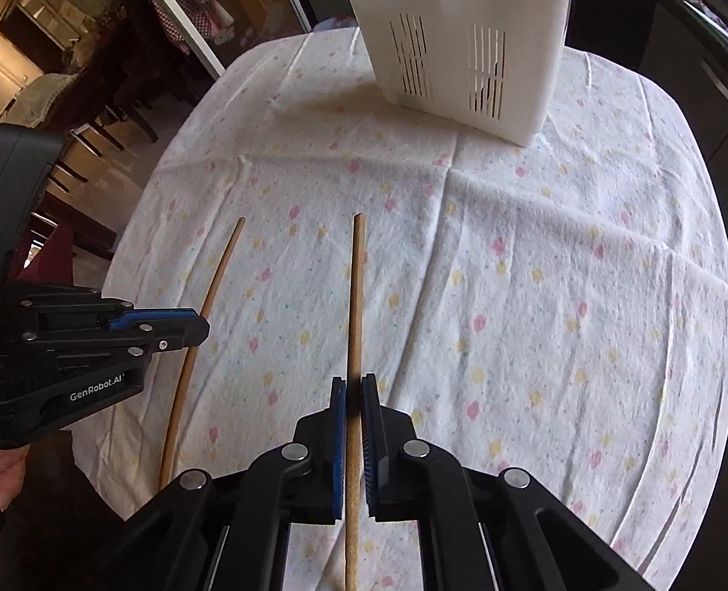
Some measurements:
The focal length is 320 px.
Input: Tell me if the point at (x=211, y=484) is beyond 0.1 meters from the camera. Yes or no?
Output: no
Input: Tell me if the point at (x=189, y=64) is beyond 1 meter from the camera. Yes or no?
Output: yes
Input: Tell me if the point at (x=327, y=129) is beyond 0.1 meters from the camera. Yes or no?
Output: yes
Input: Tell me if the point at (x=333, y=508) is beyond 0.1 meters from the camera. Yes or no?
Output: no
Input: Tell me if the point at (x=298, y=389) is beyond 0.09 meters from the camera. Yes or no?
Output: yes
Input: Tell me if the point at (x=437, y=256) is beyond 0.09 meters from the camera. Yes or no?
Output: yes
